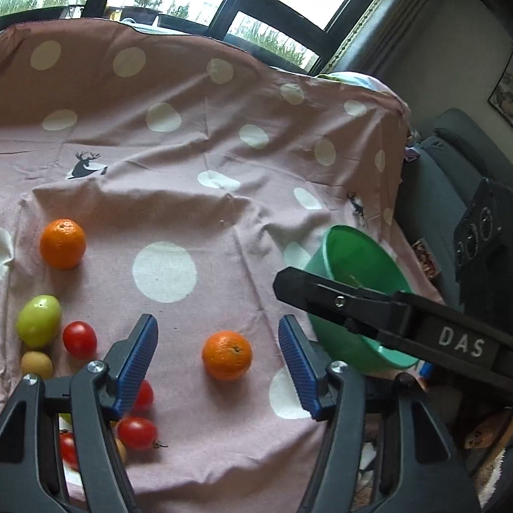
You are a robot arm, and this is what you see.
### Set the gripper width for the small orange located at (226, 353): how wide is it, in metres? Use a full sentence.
Side to side, the width of the small orange located at (226, 353) is about 0.041m.

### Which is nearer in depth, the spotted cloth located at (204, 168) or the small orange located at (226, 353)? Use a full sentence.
Comparing the spotted cloth located at (204, 168) and the small orange located at (226, 353), the smaller distance from the camera belongs to the small orange.

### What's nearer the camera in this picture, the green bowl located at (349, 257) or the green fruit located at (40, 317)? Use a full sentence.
When the green bowl located at (349, 257) and the green fruit located at (40, 317) are compared by distance to the camera, the closer is the green fruit.

